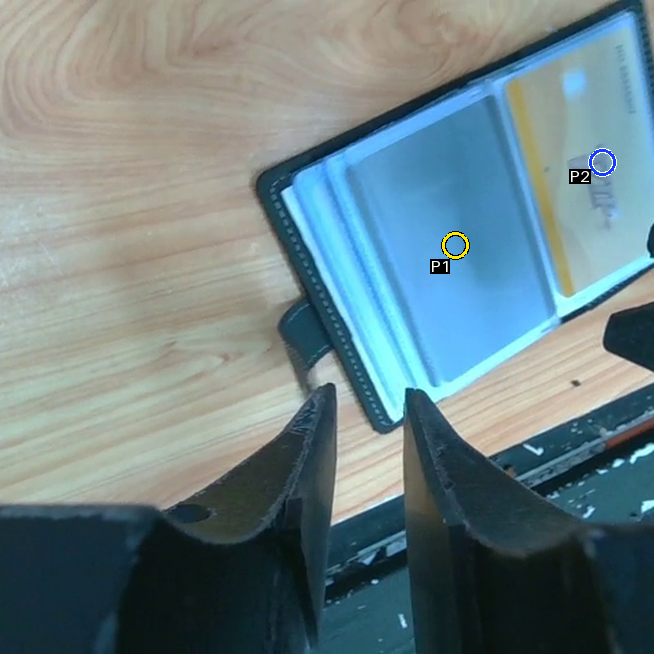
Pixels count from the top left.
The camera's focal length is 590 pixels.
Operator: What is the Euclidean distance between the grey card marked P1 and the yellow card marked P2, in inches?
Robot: Roughly 2.7 inches
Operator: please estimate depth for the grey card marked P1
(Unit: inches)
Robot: Roughly 8.0 inches
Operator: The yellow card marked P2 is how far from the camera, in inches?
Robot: Roughly 8.6 inches
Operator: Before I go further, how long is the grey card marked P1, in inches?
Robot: Roughly 3.3 inches
